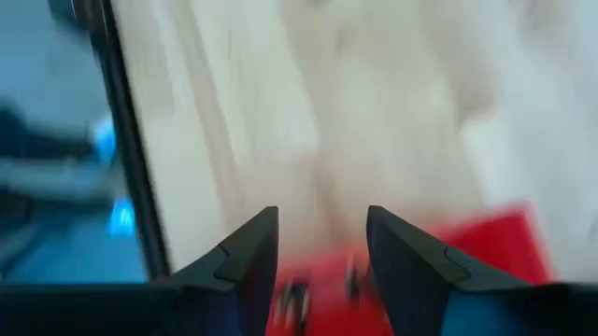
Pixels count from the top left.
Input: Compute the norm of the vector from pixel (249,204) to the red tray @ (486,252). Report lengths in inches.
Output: 8.2 inches.
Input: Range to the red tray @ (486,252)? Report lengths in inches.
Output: 8.8 inches.
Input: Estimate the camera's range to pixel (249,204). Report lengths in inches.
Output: 12.3 inches.
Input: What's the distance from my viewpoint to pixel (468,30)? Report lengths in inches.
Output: 12.3 inches.
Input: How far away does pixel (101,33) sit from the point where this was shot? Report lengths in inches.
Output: 13.4 inches.
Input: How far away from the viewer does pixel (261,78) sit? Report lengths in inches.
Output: 12.9 inches.
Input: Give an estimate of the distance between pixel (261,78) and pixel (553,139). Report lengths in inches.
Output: 11.7 inches.
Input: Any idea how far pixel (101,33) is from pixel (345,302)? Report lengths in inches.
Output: 15.3 inches.
